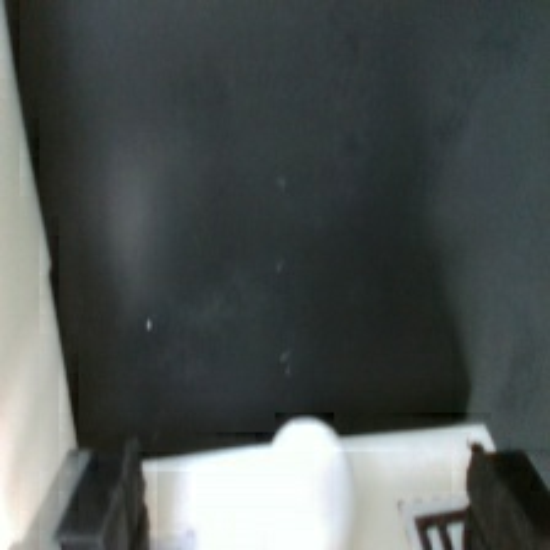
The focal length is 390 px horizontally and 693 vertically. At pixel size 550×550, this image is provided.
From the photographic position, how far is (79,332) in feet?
0.307

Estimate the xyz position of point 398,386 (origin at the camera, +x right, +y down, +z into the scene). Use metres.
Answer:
(0.033, 0.018, 0.108)

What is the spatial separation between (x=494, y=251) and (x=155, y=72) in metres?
0.085

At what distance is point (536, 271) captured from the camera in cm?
10.3

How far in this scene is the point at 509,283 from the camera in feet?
0.338

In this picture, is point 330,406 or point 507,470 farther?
point 330,406

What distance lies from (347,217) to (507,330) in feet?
0.168

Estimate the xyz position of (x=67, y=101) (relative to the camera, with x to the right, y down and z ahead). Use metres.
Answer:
(-0.043, -0.019, 0.079)

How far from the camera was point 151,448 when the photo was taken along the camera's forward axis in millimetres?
100

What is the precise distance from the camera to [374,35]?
0.269 feet

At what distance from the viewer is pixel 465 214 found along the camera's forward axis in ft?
0.315

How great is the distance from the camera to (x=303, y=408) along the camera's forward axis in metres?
0.106

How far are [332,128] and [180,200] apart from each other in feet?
0.116

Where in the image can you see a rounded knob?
(303, 455)

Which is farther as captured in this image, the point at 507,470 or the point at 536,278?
the point at 536,278

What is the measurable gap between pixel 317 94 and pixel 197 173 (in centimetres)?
2.8

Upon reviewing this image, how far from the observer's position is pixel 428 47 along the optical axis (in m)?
0.084

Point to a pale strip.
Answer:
(13, 271)
